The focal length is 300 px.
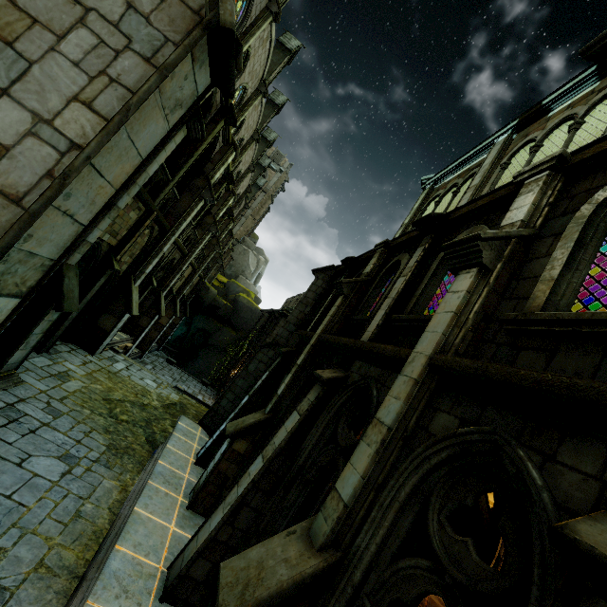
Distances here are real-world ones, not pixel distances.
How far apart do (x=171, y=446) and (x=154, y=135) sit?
371 inches

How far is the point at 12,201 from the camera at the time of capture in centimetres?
310

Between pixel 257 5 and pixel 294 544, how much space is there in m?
22.0

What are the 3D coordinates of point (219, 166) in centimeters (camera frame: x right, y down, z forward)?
(-427, -697, 1544)

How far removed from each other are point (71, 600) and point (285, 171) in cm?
5408

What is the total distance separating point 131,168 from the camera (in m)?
3.98

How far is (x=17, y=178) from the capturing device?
311 cm

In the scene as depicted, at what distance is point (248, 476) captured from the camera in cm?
583

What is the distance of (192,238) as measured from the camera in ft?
65.8

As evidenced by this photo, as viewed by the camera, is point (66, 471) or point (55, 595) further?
point (66, 471)

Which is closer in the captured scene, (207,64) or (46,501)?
(207,64)

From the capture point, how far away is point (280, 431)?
616 cm

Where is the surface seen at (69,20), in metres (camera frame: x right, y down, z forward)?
(-2.54, -3.08, 3.30)

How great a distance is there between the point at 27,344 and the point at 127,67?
8.36 m

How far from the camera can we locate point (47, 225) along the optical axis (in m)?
3.30

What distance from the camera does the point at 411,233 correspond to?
8148mm

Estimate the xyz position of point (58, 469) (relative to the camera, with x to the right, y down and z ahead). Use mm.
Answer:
(-5386, 3636, 6668)

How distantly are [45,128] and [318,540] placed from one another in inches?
213

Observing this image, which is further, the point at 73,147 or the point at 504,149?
the point at 504,149

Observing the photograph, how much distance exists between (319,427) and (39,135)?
18.6ft

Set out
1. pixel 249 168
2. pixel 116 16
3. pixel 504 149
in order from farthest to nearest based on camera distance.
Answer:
pixel 249 168 > pixel 504 149 > pixel 116 16

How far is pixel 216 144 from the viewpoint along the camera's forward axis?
579 inches

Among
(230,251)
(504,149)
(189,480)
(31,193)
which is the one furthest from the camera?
(230,251)
